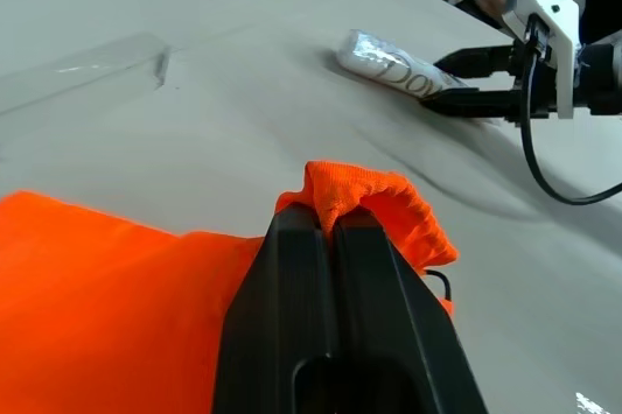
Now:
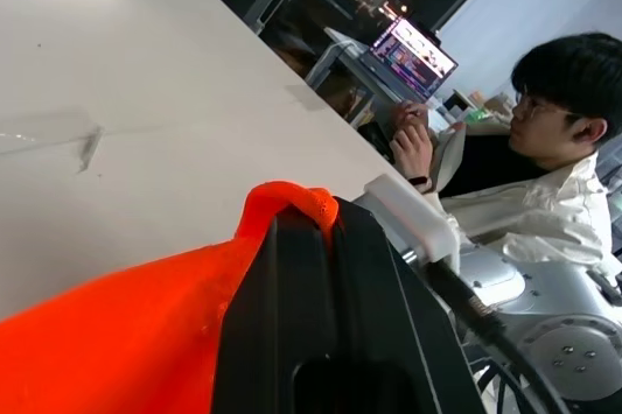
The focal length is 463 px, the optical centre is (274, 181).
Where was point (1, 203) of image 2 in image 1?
[90, 126]
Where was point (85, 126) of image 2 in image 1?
[154, 47]
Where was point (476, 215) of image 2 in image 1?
hidden
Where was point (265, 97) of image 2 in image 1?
out of view
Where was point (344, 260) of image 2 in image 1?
on the gripper
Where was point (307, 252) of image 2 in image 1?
on the gripper
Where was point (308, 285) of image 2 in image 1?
on the gripper
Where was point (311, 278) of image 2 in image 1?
on the gripper
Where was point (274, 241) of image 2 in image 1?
on the gripper
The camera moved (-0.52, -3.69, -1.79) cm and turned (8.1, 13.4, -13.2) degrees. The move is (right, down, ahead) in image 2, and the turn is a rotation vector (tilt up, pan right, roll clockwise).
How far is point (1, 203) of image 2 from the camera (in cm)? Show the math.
Same point in image 1: (90, 126)
Lens distortion: small
With the camera's turn undone = (90, 126) rotated by (-8.1, -13.4, 13.2) degrees = (-33, 130)
Disparity in y = 130 - 203 = -73 px
Pixels from centre = 130 - 181 = -51 px
Depth = (focal length * move down - pixels from centre * move ahead) / disparity = (463 * (-3.69) - (-51) * (-1.79)) / (-73) = (-1708.47 - 91.29) / (-73) = -1799.76 / (-73) = 24.7 cm
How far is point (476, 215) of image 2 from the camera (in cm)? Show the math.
Same point in image 1: hidden, so can't triangulate
Depth by eye: about 91.9 cm
